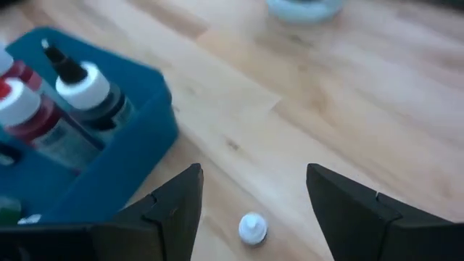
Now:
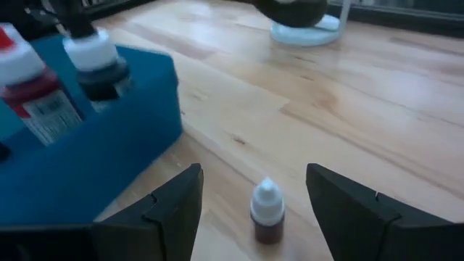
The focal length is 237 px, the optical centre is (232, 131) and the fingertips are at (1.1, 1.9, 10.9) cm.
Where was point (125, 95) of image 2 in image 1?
[124, 124]
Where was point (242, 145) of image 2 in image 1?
[235, 150]
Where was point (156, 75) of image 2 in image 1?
[150, 98]
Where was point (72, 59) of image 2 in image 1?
[69, 100]
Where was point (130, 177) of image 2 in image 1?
[136, 183]
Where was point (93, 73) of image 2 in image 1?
[92, 109]
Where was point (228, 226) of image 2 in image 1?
[222, 230]
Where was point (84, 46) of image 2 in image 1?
[78, 90]
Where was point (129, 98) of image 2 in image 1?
[129, 127]
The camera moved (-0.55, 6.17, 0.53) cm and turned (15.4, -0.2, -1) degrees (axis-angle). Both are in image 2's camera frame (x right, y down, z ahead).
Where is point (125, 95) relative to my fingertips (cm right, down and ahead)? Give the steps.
In image 1: (124, 124)
Lens distortion: small
With the camera's turn undone = (124, 124) rotated by (-15.4, 0.2, 1) degrees = (122, 187)
Parallax in y = 187 - 95 = 92 px
Pixels from centre = 187 - 131 = 56 px
Depth = (focal length * move down - pixels from centre * move ahead) / parallax = (237 * 6.17 - 56 * 0.53) / 92 = (1462.29 - 29.68) / 92 = 1432.61 / 92 = 15.6 cm
Right of the camera = (x - centre x) * depth / focal length = (125 - 232) * 15.6 / 237 = -7.0 cm
Down from the camera = (y - centre y) * depth / focal length = (95 - 131) * 15.6 / 237 = -2.4 cm
Offset = (right, down, depth) - fingertips = (-7.0, -2.4, 15.6) - (1.1, 1.9, 10.9) = (-8.1, -4.3, 4.7) cm
Between the fingers? no
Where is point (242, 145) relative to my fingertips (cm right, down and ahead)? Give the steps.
In image 1: (235, 150)
Lens distortion: small
With the camera's turn undone = (235, 150) rotated by (-15.4, 0.2, 1) degrees = (235, 217)
Parallax in y = 217 - 145 = 72 px
Pixels from centre = 217 - 131 = 86 px
Depth = (focal length * move down - pixels from centre * move ahead) / parallax = (237 * 6.17 - 86 * 0.53) / 72 = (1462.29 - 45.58) / 72 = 1416.71 / 72 = 19.7 cm
Right of the camera = (x - centre x) * depth / focal length = (242 - 232) * 19.7 / 237 = 0.8 cm
Down from the camera = (y - centre y) * depth / focal length = (145 - 131) * 19.7 / 237 = 1.2 cm
Offset = (right, down, depth) - fingertips = (0.8, 1.2, 19.7) - (1.1, 1.9, 10.9) = (-0.3, -0.7, 8.8) cm
Between the fingers? no
